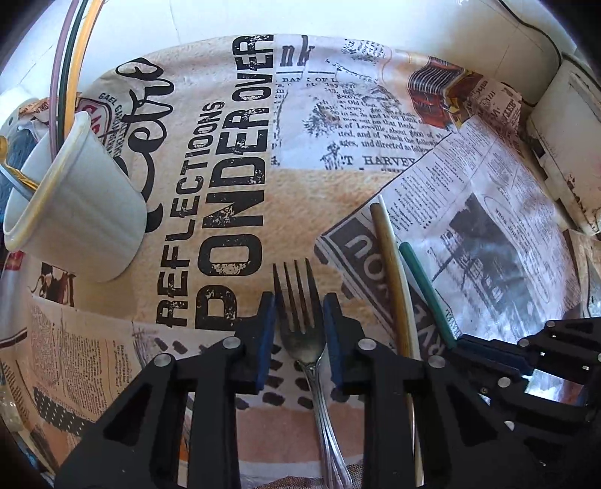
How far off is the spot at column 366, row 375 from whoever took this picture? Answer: 67 millimeters
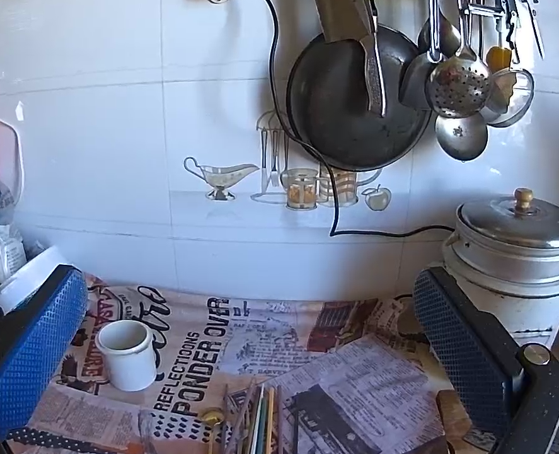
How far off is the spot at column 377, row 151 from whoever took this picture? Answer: 593 millimeters
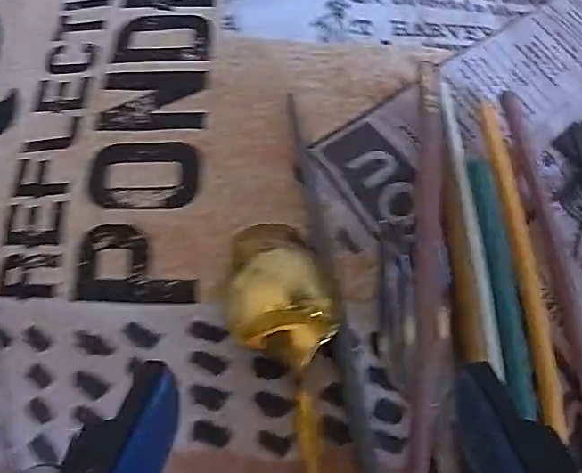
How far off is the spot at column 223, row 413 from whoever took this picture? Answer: 153 millimeters
